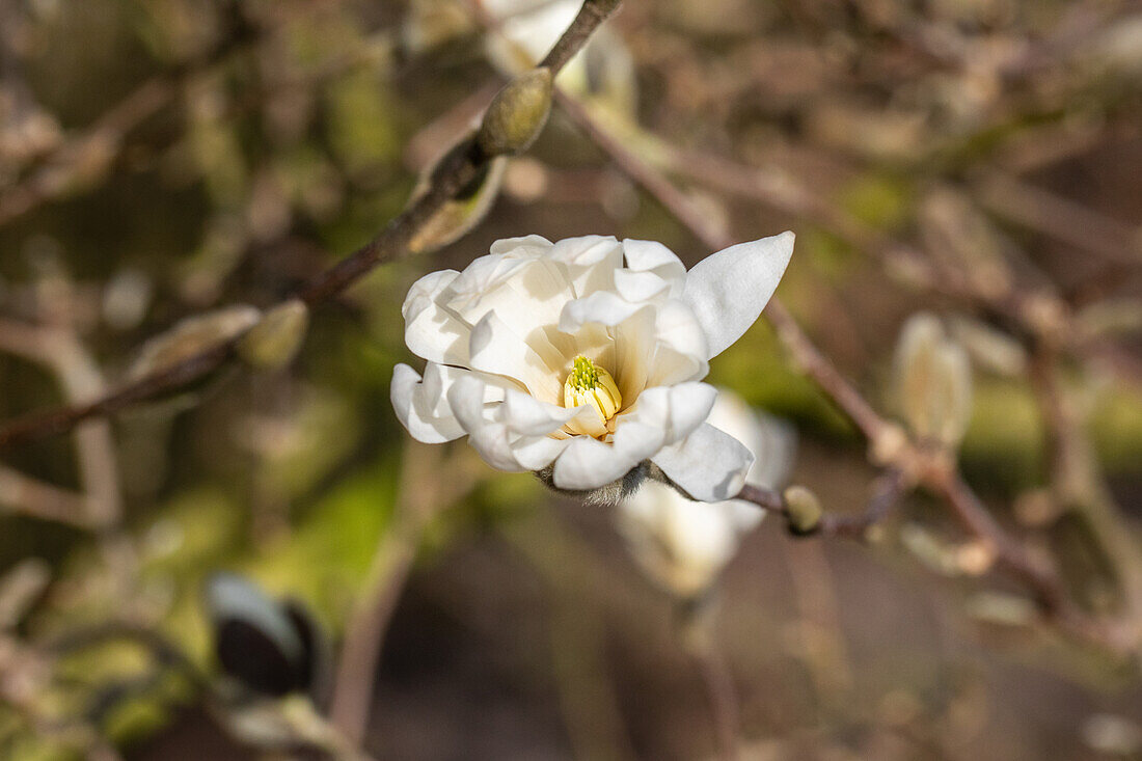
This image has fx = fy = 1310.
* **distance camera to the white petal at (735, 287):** 24.0 centimeters
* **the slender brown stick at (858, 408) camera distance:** 32.6 centimeters
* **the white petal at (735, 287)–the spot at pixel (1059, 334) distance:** 21.8 centimeters
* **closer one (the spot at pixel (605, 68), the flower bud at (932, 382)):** The flower bud at (932, 382)
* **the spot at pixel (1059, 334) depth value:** 41.9 centimeters
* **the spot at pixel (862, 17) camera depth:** 43.0 centimeters
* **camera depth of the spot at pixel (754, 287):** 23.9 centimeters
